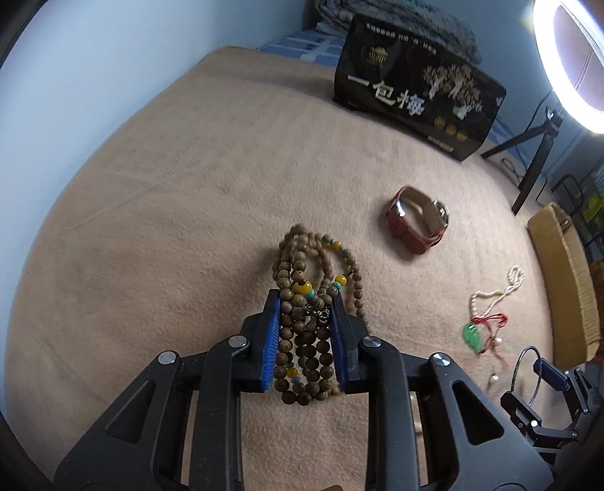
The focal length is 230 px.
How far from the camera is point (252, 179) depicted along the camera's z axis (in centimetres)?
19.0

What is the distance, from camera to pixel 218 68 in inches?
11.75

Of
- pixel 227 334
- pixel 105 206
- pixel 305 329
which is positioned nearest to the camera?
pixel 305 329

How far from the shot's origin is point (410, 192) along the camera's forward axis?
0.657ft

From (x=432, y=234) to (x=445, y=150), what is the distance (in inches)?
7.31

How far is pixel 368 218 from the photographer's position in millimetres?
191

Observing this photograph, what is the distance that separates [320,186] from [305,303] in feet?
0.39

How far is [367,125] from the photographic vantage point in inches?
10.69

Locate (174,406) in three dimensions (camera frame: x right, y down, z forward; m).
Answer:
(-0.036, 0.048, 0.045)

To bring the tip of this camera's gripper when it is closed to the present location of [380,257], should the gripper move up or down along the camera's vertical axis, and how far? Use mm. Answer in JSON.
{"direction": "up", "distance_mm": 20}

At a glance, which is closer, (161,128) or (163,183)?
(163,183)

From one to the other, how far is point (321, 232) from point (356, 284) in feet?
0.16

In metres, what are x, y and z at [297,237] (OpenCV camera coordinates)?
(-0.003, -0.001, 0.148)

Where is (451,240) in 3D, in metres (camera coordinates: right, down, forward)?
(0.149, 0.002, 0.198)

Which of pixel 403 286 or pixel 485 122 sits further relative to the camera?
pixel 485 122

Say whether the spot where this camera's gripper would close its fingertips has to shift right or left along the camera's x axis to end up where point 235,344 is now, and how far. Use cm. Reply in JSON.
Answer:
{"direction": "left", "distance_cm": 2.3}

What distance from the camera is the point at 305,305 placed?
0.11 meters

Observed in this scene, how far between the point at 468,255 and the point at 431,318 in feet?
0.29

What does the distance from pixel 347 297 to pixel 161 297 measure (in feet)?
0.41

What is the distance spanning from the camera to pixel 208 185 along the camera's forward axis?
180mm

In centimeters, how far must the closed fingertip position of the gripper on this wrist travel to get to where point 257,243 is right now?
5.5

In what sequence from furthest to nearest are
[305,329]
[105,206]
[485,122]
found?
1. [485,122]
2. [105,206]
3. [305,329]

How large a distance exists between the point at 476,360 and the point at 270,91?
1.292 feet

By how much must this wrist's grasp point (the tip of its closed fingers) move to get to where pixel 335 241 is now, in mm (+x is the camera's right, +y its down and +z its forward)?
(24, -32, 38)

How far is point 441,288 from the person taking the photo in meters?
0.17

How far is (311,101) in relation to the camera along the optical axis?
279 mm

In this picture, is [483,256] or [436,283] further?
[483,256]
